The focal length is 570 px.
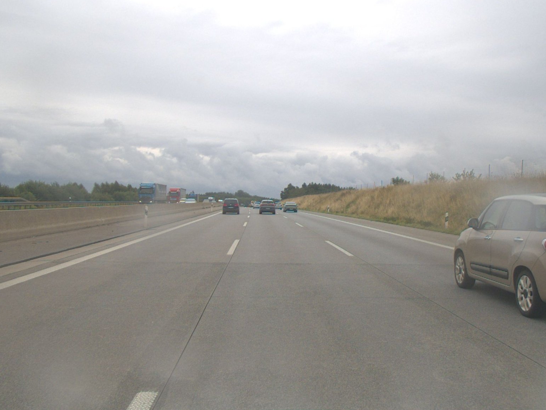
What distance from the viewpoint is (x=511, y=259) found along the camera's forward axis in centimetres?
843

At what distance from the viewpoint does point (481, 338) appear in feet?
21.3

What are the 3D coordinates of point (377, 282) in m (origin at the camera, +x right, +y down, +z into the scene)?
(1.98, 1.39, 10.80)

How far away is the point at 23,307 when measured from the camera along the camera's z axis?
26.8 ft

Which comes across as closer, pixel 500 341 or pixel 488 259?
pixel 500 341

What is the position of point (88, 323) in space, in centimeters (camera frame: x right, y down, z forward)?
(-232, 141, 725)

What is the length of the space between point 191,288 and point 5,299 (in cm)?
287

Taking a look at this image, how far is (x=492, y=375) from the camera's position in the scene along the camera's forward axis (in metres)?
5.13

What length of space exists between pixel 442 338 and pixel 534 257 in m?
2.14

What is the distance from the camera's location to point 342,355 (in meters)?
5.74

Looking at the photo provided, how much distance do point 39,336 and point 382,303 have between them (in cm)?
475

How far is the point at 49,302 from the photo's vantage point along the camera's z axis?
8.60m

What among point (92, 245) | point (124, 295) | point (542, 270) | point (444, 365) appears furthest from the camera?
point (92, 245)

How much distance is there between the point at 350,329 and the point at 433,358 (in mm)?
1406

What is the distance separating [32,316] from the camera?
24.5ft

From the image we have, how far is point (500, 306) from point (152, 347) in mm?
5281

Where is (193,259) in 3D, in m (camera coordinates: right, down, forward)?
(-2.02, 1.33, 14.69)

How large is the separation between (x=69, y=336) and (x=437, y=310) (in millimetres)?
4941

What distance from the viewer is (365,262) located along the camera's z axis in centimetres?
1415

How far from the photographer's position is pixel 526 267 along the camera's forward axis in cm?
791

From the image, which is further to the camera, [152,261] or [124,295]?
[152,261]

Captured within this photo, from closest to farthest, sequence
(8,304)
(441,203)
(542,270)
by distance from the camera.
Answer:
(542,270), (8,304), (441,203)

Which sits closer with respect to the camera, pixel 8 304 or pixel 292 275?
pixel 8 304
